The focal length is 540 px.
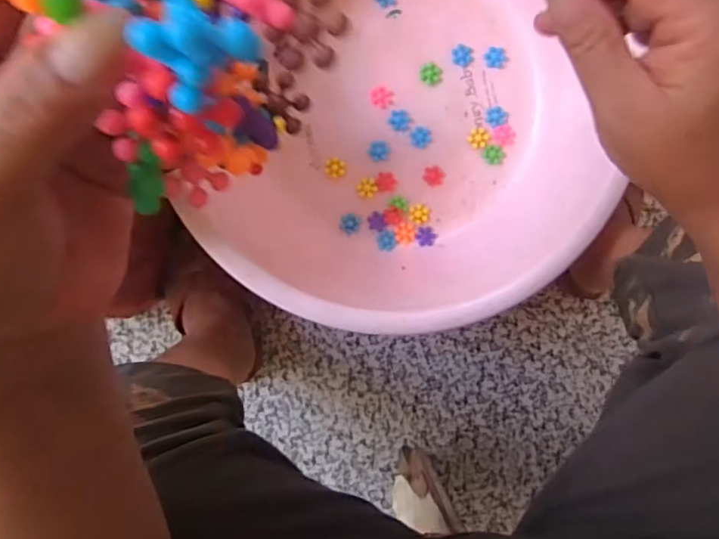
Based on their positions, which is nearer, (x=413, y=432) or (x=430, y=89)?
(x=430, y=89)

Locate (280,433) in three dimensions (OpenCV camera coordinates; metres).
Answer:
(-0.105, 0.223, 0.770)

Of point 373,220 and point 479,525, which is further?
point 479,525

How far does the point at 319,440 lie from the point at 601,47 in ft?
2.195

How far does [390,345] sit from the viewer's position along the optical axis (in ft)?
2.426

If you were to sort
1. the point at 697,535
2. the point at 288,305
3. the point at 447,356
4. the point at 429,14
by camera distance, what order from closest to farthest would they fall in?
the point at 697,535 < the point at 288,305 < the point at 429,14 < the point at 447,356

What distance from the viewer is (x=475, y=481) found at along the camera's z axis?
30.57 inches

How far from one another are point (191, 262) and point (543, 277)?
1.345ft

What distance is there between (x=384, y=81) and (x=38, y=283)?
571 mm

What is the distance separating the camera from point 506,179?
2.227ft

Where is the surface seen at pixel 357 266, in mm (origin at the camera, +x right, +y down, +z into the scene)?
(-1, -5, 691)

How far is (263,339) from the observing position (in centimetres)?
74.2

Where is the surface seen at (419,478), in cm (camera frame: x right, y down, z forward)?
(7.4, 24.8, 66.1)

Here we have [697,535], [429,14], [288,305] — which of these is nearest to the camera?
[697,535]

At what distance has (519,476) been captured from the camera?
30.35 inches

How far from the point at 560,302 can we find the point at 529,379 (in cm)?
11.8

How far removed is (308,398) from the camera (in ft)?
2.494

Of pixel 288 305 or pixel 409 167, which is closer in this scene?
pixel 288 305

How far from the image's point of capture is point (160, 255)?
65.0cm

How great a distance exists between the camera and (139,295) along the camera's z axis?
653 mm

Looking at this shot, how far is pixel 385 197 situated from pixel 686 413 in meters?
0.429

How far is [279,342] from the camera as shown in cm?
74.5

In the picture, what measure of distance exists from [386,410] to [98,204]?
2.006 feet
